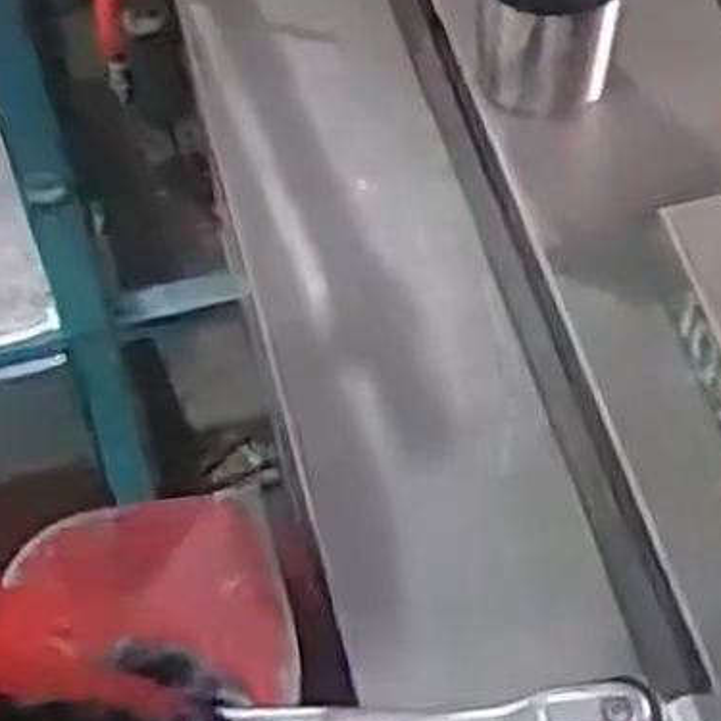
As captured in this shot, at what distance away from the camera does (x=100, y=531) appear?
59.4 centimetres

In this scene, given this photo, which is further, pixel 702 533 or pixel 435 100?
pixel 435 100

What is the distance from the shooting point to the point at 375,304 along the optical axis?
67.6 cm

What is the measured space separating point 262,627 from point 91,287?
0.530m

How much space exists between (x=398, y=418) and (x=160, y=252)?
0.470 metres

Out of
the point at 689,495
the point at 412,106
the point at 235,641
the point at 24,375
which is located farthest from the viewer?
the point at 24,375

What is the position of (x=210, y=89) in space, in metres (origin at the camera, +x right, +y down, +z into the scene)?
(-0.079, -0.143, 0.755)

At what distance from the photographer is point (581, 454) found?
2.095ft

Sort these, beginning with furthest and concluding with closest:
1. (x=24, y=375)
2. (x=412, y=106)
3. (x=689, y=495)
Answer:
(x=24, y=375) → (x=412, y=106) → (x=689, y=495)

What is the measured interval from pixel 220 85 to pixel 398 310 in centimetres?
17.2

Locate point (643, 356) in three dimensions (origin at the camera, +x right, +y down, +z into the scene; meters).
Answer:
(0.129, -0.002, 0.664)

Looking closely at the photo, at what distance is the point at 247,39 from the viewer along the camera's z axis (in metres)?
0.759

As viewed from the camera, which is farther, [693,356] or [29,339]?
[29,339]

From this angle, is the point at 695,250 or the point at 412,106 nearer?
the point at 695,250

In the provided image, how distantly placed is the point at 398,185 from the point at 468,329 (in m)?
0.087

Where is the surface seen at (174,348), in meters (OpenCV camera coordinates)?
(-0.139, -0.009, 1.087)

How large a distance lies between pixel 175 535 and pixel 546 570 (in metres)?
0.159

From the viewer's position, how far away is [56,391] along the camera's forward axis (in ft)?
3.487

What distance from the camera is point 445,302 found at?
674 mm

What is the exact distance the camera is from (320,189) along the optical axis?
28.29 inches

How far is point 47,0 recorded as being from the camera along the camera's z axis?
0.981 metres

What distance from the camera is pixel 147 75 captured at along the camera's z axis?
0.866m
